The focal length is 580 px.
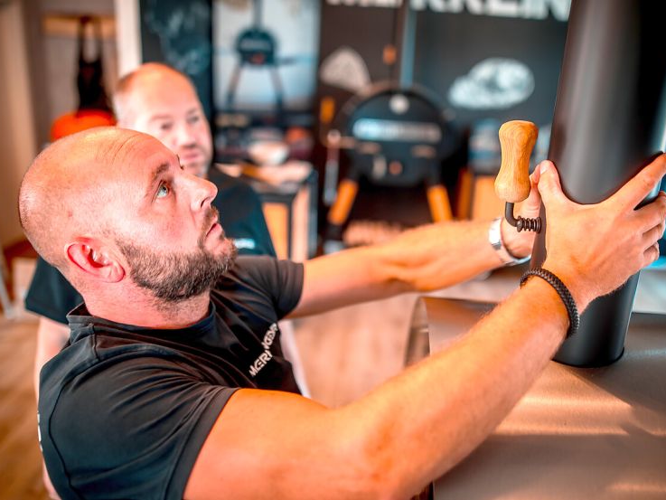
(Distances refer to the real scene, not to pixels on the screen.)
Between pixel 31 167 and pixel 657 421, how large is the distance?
1.04m

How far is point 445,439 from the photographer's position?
2.20 ft

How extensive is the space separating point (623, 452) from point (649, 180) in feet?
1.07

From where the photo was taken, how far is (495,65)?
4438 millimetres

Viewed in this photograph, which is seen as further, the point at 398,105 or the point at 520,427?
the point at 398,105

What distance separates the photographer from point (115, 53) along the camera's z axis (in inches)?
203

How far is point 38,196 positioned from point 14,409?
219 centimetres

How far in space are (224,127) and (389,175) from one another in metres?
1.41

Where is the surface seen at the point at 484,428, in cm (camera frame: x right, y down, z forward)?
(18, 21, 68)

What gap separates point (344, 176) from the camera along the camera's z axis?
4.78 metres

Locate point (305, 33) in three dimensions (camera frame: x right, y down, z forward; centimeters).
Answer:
(-21, -168, 458)

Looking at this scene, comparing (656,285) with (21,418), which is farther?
(656,285)

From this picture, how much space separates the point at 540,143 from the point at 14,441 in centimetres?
388

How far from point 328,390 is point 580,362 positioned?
224 cm

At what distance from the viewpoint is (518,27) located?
172 inches

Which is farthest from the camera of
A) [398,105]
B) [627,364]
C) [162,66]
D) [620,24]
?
[398,105]

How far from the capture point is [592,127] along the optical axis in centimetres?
71

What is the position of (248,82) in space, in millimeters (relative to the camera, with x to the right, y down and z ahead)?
(-663, -1325, 4680)

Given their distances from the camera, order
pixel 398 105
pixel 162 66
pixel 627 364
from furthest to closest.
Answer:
1. pixel 398 105
2. pixel 162 66
3. pixel 627 364

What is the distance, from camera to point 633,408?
2.32 ft

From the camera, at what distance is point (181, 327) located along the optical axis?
108 cm

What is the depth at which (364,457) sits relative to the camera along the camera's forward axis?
0.70 metres

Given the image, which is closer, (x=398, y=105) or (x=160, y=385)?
(x=160, y=385)
